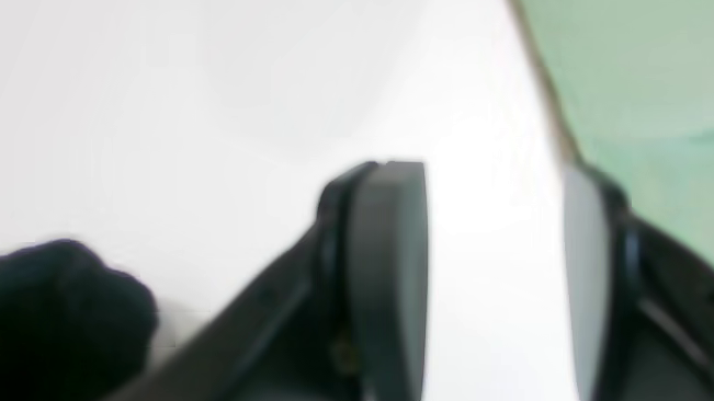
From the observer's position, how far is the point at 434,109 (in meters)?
0.250

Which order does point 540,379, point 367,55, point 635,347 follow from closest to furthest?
point 635,347 < point 540,379 < point 367,55

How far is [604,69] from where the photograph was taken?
26.2cm

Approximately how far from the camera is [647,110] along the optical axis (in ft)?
0.816

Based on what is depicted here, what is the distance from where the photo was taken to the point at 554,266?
0.703ft

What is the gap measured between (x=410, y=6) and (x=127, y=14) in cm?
11.3

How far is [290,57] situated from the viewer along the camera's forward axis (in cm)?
26.0

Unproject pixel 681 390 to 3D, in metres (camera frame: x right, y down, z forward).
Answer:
(0.041, 0.024, 0.068)

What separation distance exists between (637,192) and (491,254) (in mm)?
68

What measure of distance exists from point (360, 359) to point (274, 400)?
2.0 centimetres

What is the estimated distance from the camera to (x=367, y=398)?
0.327 ft

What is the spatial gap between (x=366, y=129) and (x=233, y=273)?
0.075 meters

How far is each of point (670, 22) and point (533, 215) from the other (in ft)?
0.451

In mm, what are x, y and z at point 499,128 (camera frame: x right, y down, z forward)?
(59, -30, 246)

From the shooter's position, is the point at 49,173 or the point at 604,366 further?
the point at 49,173

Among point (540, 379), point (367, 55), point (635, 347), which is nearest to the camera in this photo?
point (635, 347)

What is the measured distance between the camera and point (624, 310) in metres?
0.080

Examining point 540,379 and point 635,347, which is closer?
point 635,347

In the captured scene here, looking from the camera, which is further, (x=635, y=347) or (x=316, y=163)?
(x=316, y=163)

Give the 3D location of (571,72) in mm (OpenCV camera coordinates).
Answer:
(96, -57, 259)

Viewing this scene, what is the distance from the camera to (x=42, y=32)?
260 millimetres

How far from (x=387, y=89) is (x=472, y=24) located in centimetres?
5.7

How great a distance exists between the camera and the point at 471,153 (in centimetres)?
23.9
